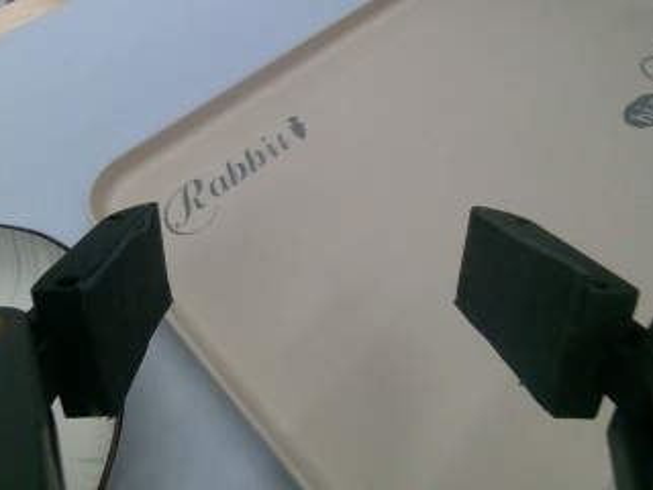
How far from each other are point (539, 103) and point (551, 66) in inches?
1.45

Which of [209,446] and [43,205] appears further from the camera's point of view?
[43,205]

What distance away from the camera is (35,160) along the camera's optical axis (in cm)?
25.9

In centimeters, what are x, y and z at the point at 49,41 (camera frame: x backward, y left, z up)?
(-33.3, 22.1, 16.3)

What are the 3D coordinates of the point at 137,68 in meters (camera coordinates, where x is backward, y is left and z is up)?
(-0.307, 0.136, 0.128)

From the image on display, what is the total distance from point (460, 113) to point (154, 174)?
0.180 meters

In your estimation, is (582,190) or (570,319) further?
(582,190)

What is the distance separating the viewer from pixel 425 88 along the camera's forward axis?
0.911ft

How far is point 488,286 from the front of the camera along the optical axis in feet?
0.337

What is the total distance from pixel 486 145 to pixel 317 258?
11.5 cm

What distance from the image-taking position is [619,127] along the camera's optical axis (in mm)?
255

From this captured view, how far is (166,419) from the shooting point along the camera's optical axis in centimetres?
17.3

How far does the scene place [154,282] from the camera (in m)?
0.098

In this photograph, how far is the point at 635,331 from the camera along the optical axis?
0.261 ft

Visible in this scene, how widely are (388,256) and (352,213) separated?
3.0 cm

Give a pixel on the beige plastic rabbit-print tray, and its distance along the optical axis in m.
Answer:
(380, 254), 0.213 m

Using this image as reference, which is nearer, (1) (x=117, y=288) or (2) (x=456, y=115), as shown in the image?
(1) (x=117, y=288)

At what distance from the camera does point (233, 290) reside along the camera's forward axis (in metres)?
0.203
